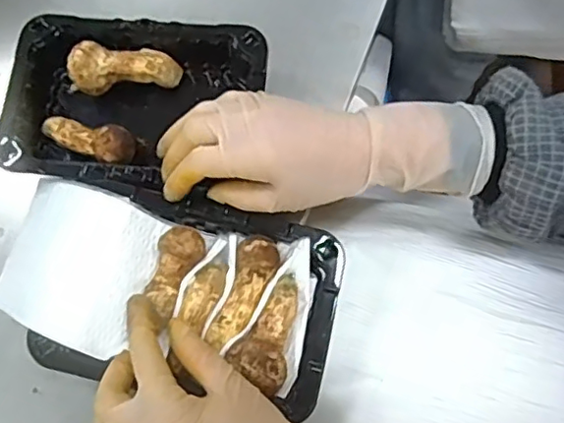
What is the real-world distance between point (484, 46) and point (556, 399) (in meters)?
0.378

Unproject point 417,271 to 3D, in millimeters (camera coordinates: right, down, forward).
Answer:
(96, 43, 429)

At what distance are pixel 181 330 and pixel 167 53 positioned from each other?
0.224m

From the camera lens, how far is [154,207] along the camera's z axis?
1.346ft

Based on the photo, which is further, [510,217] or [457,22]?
[457,22]

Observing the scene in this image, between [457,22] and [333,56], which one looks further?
[457,22]

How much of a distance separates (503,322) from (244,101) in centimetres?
22.3

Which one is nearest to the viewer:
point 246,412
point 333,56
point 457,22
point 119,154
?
point 246,412

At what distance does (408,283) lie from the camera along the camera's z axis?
0.427m

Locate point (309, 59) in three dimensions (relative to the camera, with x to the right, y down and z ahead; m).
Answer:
(0.022, -0.124, 0.492)

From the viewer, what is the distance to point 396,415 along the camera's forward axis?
385mm

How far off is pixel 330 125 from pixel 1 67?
11.45 inches

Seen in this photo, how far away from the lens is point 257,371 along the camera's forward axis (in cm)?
36.2

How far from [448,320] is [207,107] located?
213mm

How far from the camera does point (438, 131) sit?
0.381m

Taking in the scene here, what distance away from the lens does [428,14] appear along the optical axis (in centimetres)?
67.7

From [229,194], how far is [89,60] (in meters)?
0.155

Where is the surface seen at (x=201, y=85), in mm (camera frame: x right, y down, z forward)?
(-64, -101, 483)

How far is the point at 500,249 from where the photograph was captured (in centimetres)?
43.7

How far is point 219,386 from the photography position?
347mm

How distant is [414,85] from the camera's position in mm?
796

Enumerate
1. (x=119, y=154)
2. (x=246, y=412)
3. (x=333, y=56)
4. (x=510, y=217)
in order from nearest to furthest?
(x=246, y=412)
(x=510, y=217)
(x=119, y=154)
(x=333, y=56)
